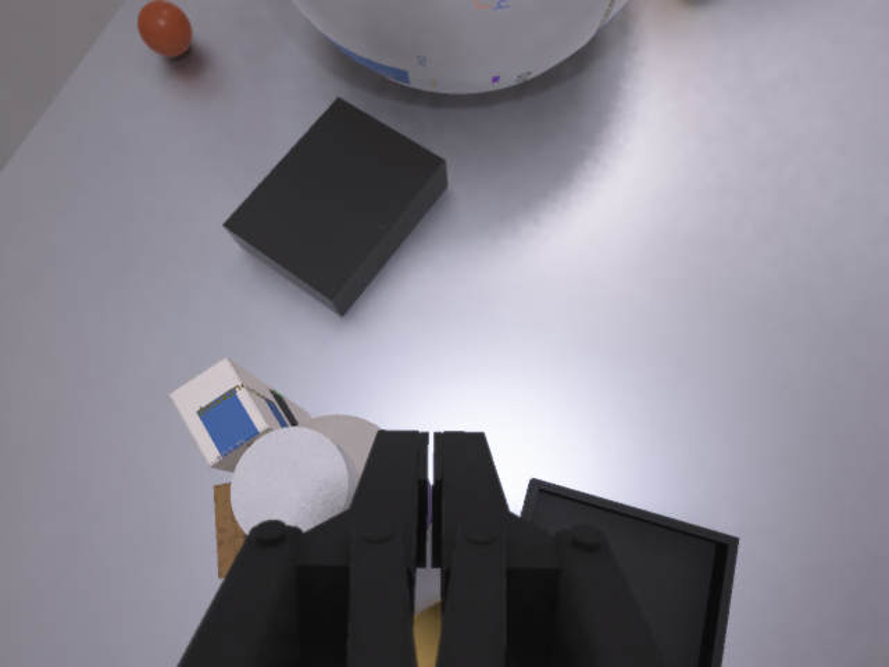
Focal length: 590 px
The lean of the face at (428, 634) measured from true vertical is 90 degrees.
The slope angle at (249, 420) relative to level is 0 degrees.
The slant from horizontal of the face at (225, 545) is 1 degree.
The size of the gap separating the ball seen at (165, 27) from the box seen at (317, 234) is 118 millimetres.
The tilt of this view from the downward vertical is 18 degrees.
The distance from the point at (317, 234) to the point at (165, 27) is 178 millimetres.
